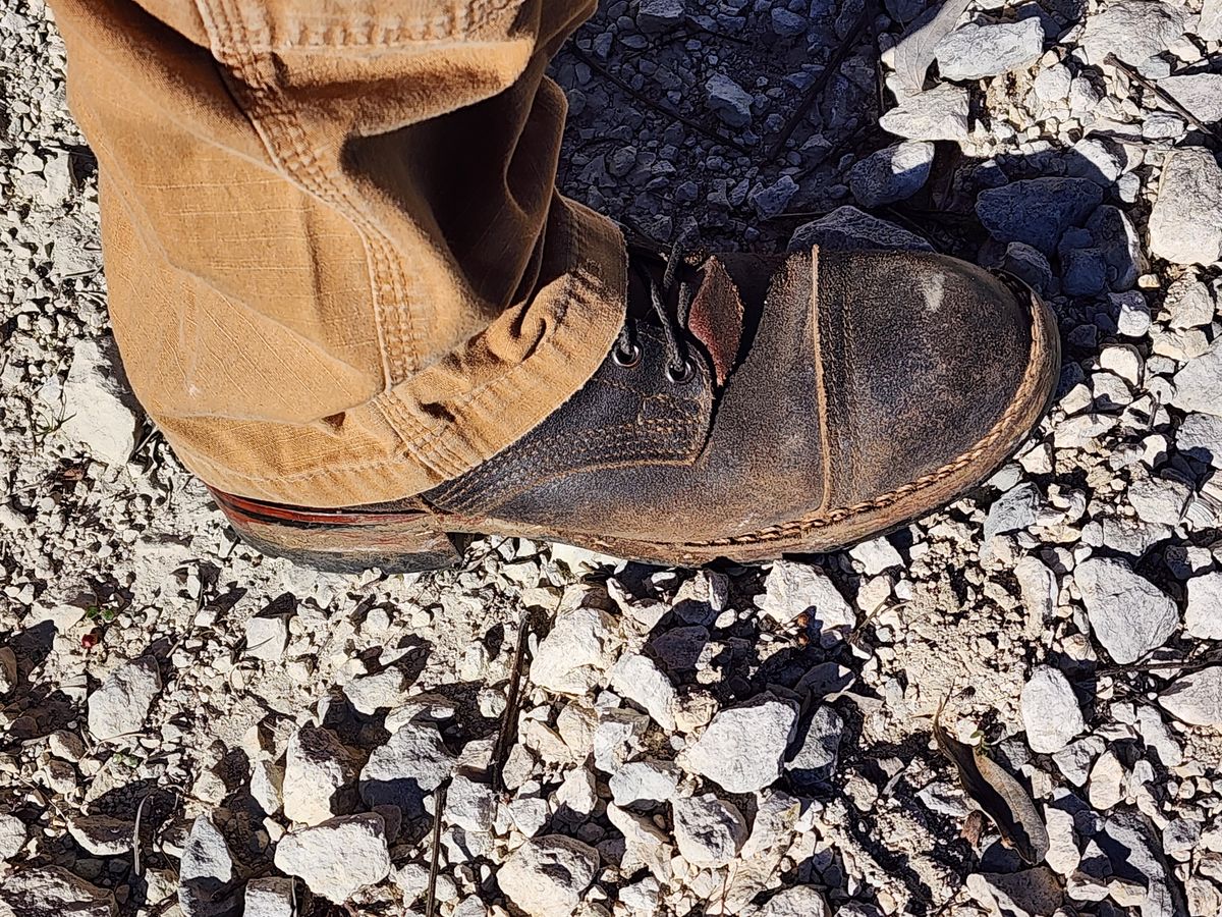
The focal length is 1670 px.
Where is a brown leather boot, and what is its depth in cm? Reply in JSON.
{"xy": [741, 420], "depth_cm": 57.6}
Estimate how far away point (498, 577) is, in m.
0.657
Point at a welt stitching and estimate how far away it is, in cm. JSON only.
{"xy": [918, 482], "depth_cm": 59.4}
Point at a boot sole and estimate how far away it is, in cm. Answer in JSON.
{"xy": [763, 544], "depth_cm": 60.7}
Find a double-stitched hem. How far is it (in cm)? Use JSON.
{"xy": [414, 408], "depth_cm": 52.3}
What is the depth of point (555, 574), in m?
0.653
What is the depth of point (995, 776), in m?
0.595
